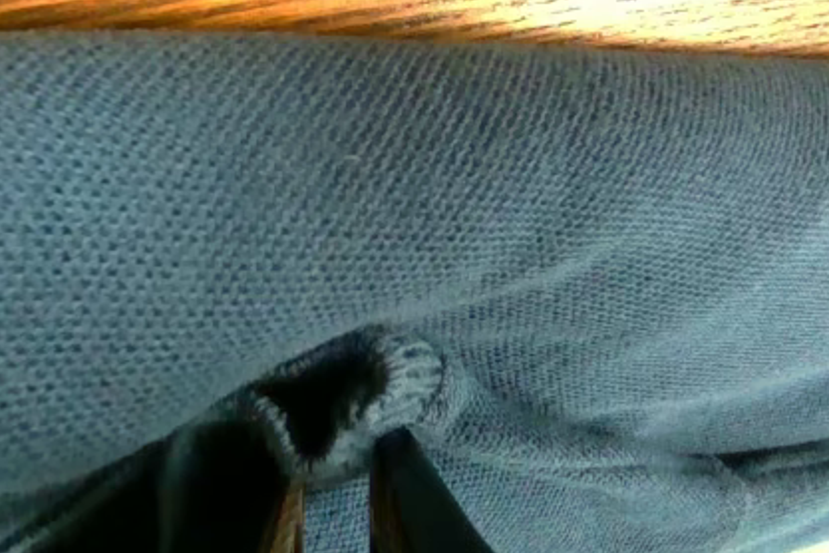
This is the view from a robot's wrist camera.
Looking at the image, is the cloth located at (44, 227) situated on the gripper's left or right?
left
